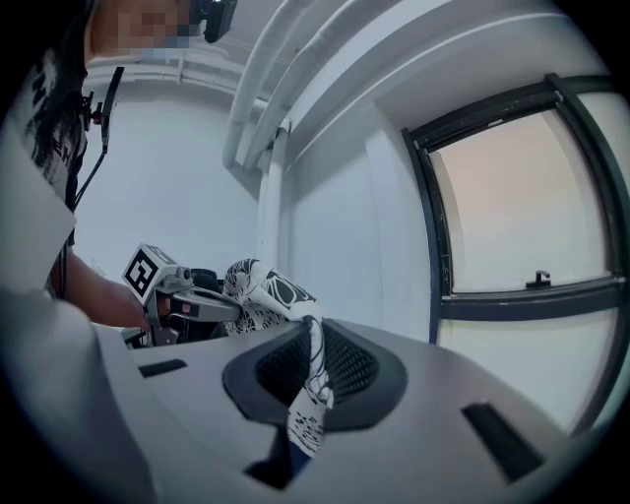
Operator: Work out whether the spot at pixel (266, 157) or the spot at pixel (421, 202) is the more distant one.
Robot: the spot at pixel (266, 157)
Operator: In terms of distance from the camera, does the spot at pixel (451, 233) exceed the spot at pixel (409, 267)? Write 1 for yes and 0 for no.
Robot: 1
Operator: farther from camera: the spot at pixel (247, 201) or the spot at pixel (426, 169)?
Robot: the spot at pixel (247, 201)
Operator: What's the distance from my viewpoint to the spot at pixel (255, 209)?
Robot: 1205 mm
